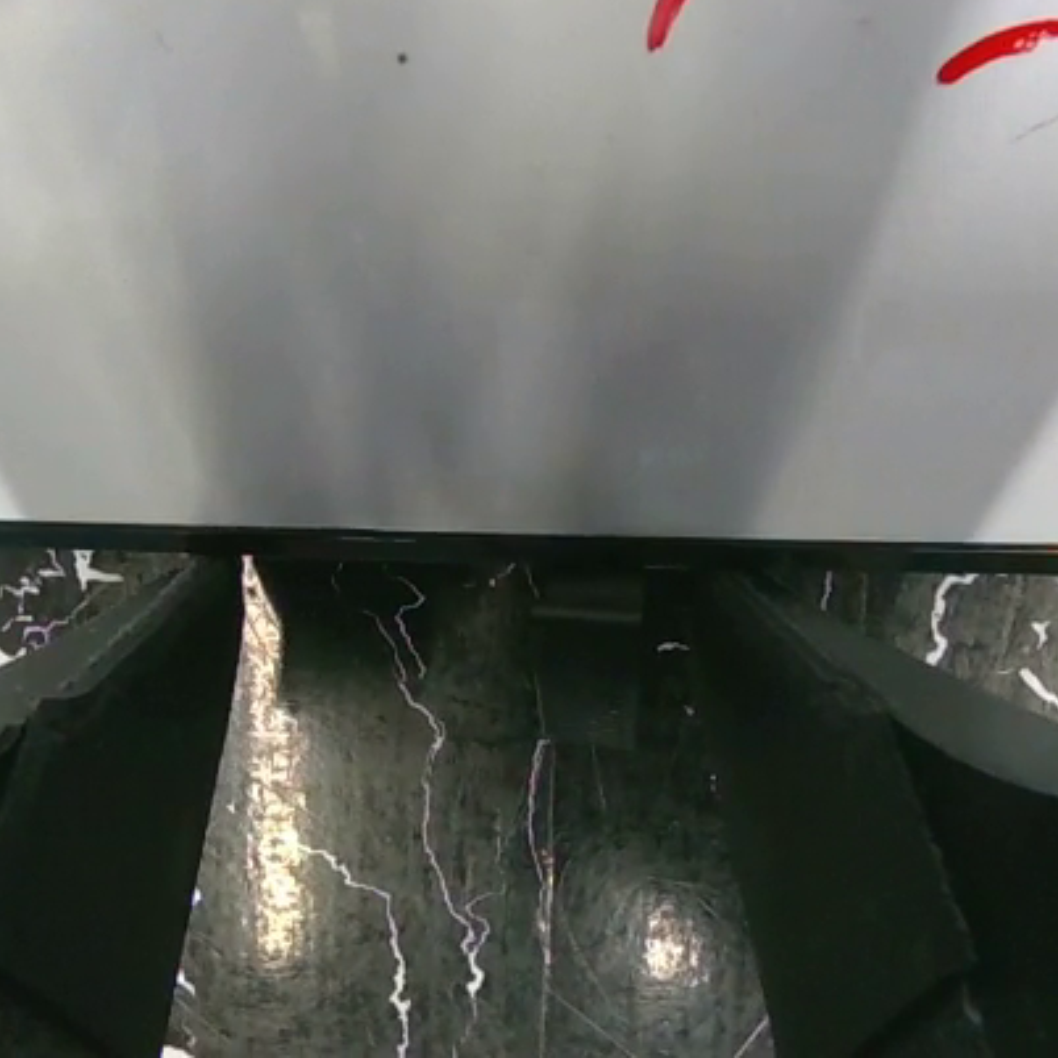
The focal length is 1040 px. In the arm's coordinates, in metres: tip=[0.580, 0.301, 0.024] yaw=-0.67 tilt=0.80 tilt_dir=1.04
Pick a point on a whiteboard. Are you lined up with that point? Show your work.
Whiteboard: at (180, 161)
Where the gripper would land, going straight down: (464, 560)
Offset right in the image ≈ -0.027 m
Offset up in the image ≈ 0.053 m
Image right, in the arm's axes = (cos(yaw), sin(yaw)) = (cos(-0.67), sin(-0.67)) = (0.784, -0.621)
Image up, in the arm's axes = (-sin(yaw), cos(yaw)) = (0.621, 0.784)
Move = offset right × image right + offset up × image up = -0.027 × (0.784, -0.621) + 0.053 × (0.621, 0.784) = (0.012, 0.058) m
Target = tip + move = (0.580, 0.301) + (0.012, 0.058) = (0.592, 0.359) m
Length of the move = √(0.012² + 0.058²) = 0.059 m
Lined up (within 0.02 m)? 0.059 ≥ 0.02, so no
